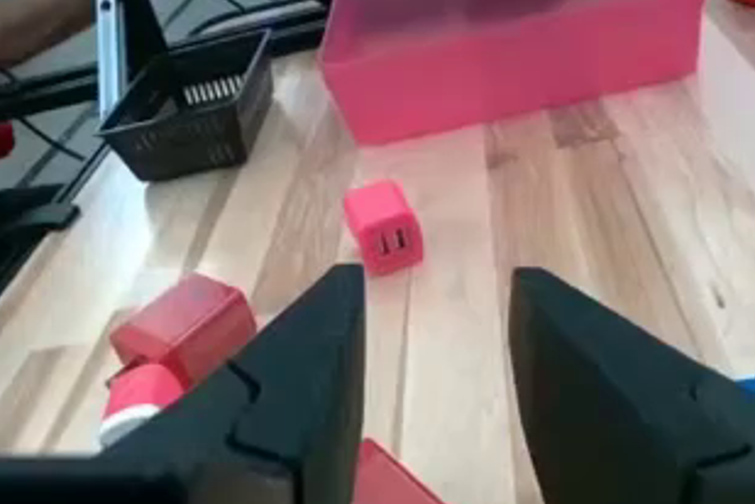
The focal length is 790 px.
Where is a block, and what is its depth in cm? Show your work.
Location: (382, 221)
Opposite edges: (368, 186), (400, 268)
Size in the image = √((400 − 368)² + (268 − 186)²) = 88 px
Physical size ≈ 4.7 cm
Depth = focal length × physical size ÷ size in the image = 790 × 4.7 ÷ 88 = 42.2 cm
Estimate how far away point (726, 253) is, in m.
0.361
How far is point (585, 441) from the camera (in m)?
0.078
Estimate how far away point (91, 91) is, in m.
0.823
